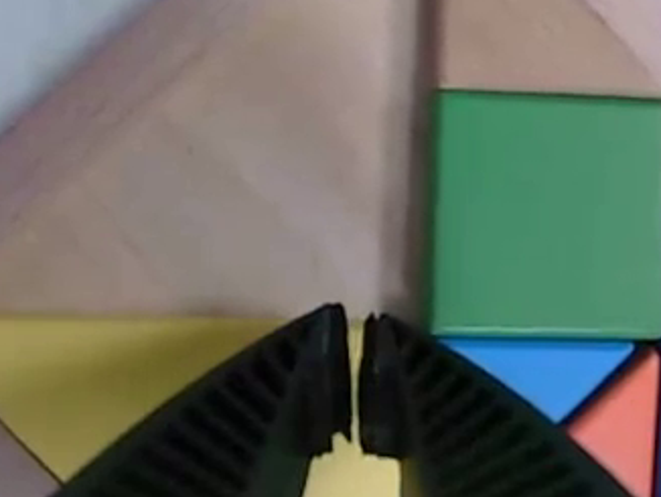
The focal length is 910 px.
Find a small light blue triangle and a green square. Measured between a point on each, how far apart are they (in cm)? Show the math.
Small light blue triangle: at (544, 372), depth ~ 13.3 cm
Green square: at (552, 216), depth ~ 13.2 cm
Gap in the image plane ~ 2.3 cm
Depth gap = 13.3 - 13.2 = 0.1 cm
Straight-line distance = sqrt(gap in the image plane**2 + depth gap**2) = sqrt(2.3**2 + 0.1**2) = 2.3 cm
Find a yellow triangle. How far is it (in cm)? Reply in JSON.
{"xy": [90, 376], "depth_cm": 13.2}
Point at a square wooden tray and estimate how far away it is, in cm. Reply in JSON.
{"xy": [232, 153], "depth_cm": 13.4}
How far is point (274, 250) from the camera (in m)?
0.135
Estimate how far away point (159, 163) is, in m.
0.133
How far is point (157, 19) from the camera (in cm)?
13.2
